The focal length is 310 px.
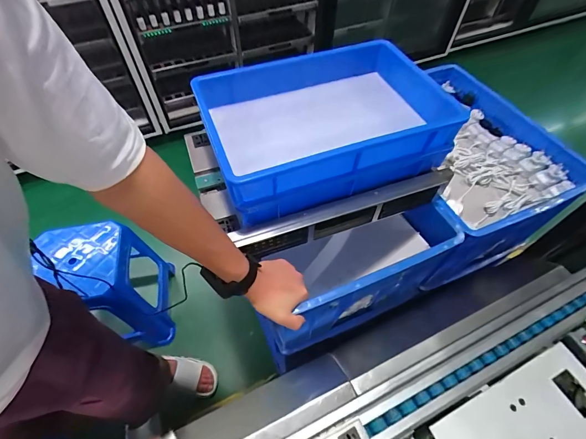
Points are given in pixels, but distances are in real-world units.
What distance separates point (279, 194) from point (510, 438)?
2.266 ft

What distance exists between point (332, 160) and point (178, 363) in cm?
107.1

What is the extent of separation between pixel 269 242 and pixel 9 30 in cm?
41.2

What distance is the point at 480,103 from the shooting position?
90.0 centimetres

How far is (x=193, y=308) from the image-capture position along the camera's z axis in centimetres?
130.4

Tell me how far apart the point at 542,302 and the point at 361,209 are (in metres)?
0.561

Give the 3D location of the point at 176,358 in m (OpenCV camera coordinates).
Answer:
(-0.450, 0.538, 1.213)

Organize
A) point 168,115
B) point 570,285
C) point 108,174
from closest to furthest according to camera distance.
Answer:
point 108,174 → point 570,285 → point 168,115

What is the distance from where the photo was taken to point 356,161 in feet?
1.704

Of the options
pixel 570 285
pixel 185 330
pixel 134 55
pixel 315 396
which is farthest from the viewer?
pixel 134 55

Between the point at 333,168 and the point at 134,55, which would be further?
the point at 134,55

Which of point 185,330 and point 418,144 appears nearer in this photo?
point 418,144

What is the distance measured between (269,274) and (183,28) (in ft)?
5.269

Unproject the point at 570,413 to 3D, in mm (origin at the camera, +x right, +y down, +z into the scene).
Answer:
(581, 408, 655)

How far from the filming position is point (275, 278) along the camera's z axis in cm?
53.2

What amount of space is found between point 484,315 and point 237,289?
60.9 cm

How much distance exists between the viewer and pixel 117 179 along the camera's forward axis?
1.032 ft

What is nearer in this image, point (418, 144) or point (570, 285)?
point (418, 144)

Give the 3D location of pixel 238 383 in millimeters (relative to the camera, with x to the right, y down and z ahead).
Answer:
(-219, 669, 1269)

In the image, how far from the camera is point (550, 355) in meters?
0.720

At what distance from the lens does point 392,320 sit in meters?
0.806

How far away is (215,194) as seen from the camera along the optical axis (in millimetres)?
634

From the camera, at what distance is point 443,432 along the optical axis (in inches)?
25.41
